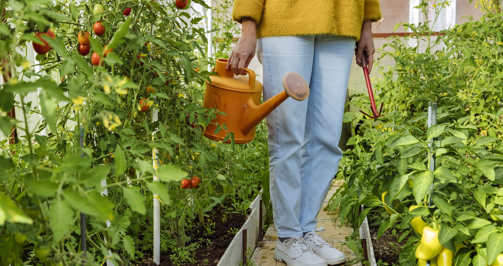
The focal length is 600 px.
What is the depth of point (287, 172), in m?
2.21
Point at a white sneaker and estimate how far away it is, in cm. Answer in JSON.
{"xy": [324, 248], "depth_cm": 224.0}
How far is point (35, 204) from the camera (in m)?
1.24
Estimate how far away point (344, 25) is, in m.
2.17
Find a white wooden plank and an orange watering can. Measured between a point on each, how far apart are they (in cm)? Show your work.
White wooden plank: at (238, 241), depth: about 212.8 cm
Orange watering can: at (245, 101), depth: about 205.7 cm
Offset in the image plane: about 49.2 cm
Depth offset = 212.8 - 205.7 = 7.1 cm
Straight-line distance = sqrt(offset in the image plane^2 + depth offset^2) = sqrt(49.2^2 + 7.1^2) = 49.7 cm
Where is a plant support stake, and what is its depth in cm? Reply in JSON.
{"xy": [156, 198], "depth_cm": 184.9}
